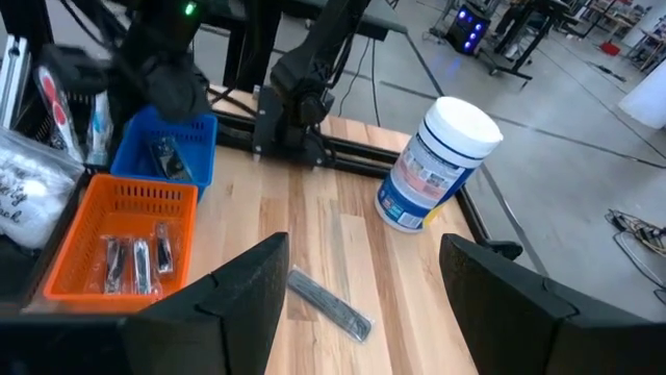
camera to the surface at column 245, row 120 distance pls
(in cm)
61.1 cm
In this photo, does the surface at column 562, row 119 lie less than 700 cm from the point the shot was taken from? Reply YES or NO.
YES
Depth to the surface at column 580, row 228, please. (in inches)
98.6 in
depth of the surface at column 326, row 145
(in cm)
63.0 cm
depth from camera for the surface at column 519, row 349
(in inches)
2.7 in
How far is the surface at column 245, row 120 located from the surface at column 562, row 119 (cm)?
460.4 cm
